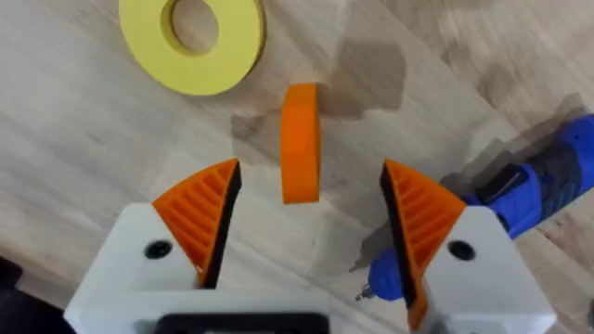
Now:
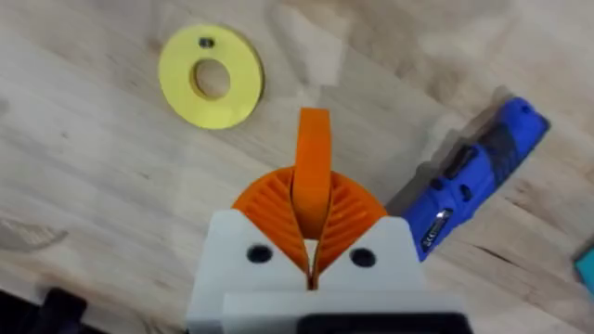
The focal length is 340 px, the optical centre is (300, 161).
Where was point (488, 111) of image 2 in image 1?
[547, 124]
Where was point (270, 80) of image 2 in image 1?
[273, 37]
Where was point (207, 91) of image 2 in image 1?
[185, 41]
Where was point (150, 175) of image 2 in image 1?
[105, 140]
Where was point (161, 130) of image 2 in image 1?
[120, 84]
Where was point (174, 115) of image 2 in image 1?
[140, 67]
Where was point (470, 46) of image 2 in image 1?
[549, 34]
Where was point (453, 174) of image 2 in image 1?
[489, 198]
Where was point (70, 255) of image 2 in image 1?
[1, 219]
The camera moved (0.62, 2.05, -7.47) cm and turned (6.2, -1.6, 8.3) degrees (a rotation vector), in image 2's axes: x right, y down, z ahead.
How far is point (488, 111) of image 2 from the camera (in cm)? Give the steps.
In image 1: (547, 124)
Lens distortion: small
With the camera's turn undone = (547, 124) rotated by (-6.2, 1.6, -8.3) degrees = (553, 124)
Shift in x = 553 - 488 = 65 px
Pixels from centre = 553 - 300 = 253 px
Depth = (focal length × move right - pixels from centre × move ahead) / shift = (340 × 0.62 - 253 × (-7.47)) / 65 = (210.8 - (-1889.91)) / 65 = 2100.71 / 65 = 32.3 cm
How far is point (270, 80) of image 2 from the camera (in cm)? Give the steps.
In image 1: (273, 37)
Lens distortion: small
With the camera's turn undone = (273, 37) rotated by (-6.2, 1.6, -8.3) degrees = (269, 82)
Shift in y = 82 - 80 = 2 px, too small to triangulate
Depth ≈ 31.3 cm
